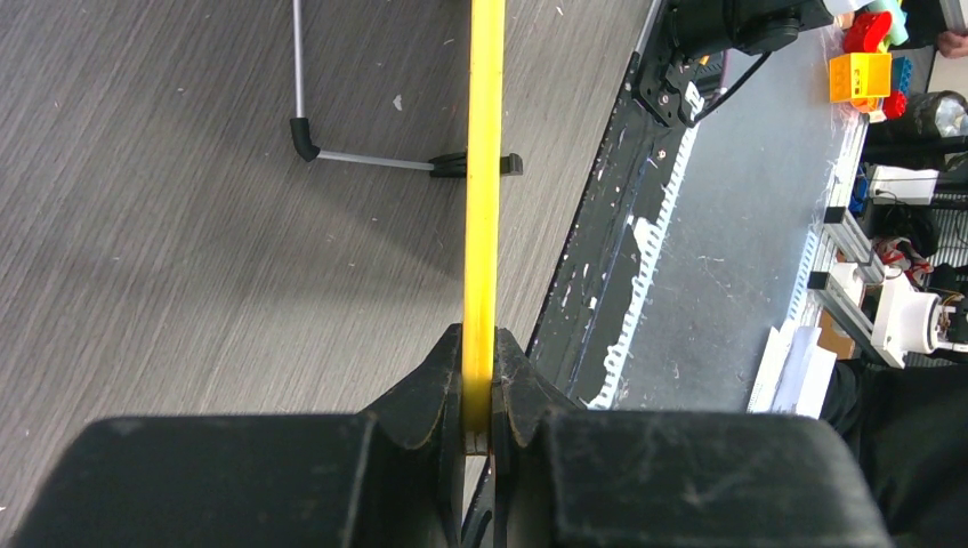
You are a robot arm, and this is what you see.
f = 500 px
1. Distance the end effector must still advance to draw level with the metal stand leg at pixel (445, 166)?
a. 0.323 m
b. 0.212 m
b
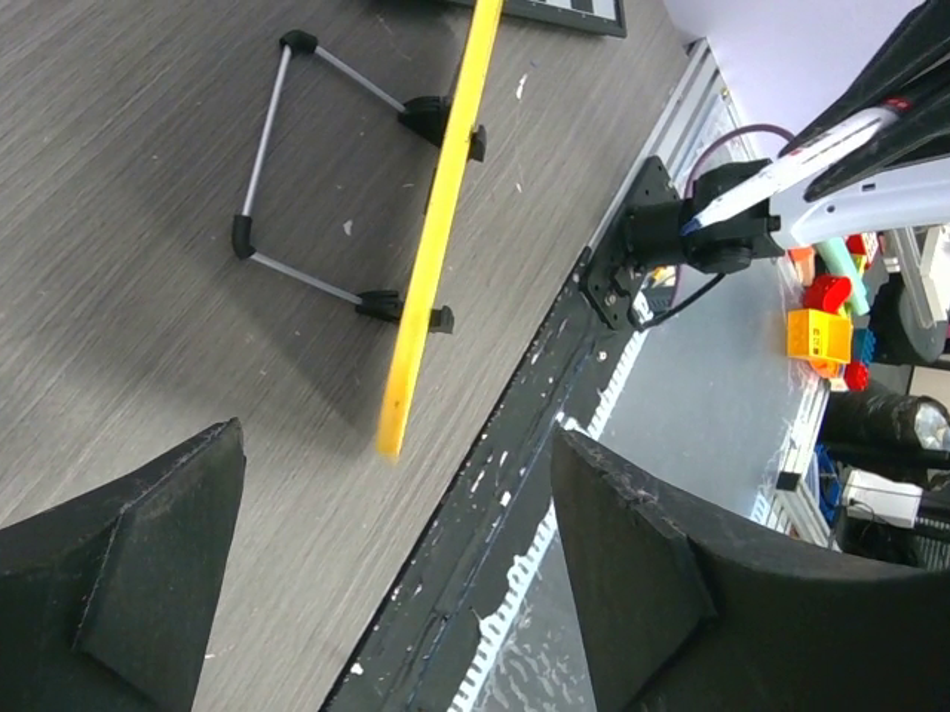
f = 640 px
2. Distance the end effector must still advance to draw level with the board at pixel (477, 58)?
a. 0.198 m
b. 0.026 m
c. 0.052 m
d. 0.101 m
d
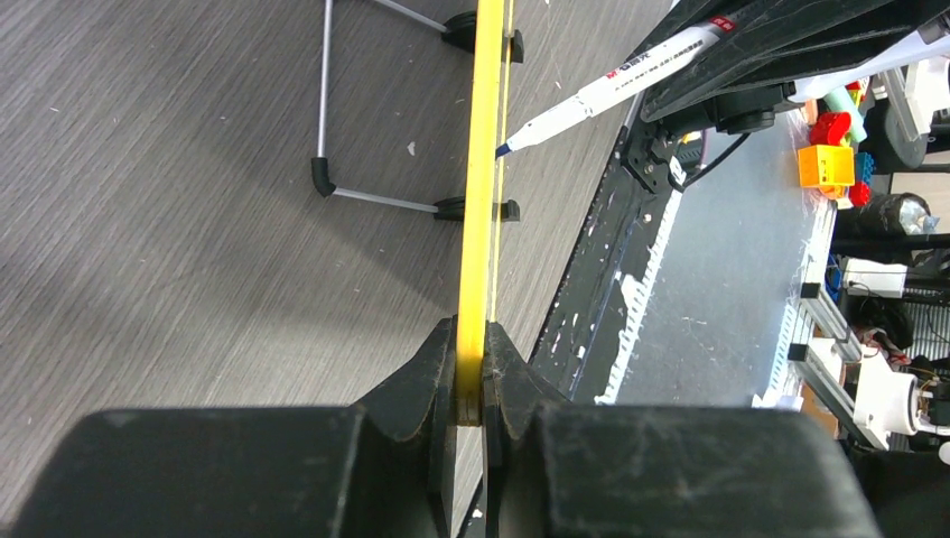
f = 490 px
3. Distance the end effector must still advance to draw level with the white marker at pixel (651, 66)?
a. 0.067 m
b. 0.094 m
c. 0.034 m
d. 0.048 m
a
